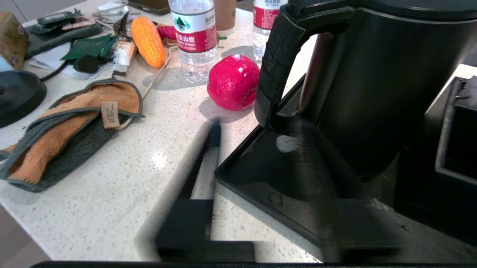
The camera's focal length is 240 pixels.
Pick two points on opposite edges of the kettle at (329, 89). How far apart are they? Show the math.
Physical span: about 15.2 cm
Edges: (257, 89), (440, 89)
Span in pixels = 440 - 257 = 183 px
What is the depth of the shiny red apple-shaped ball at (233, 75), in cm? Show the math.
Physical span: about 7.6 cm
Edges: (228, 109), (237, 54)
Span in pixels = sqrt((237 - 228)^2 + (109 - 54)^2) = 56 px
Distance from the camera = focal length * physical span / span in pixels = 240 * 7.6 / 56 = 32.6 cm
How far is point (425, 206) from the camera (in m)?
0.253
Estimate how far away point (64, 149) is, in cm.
29.4
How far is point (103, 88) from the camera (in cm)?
35.9
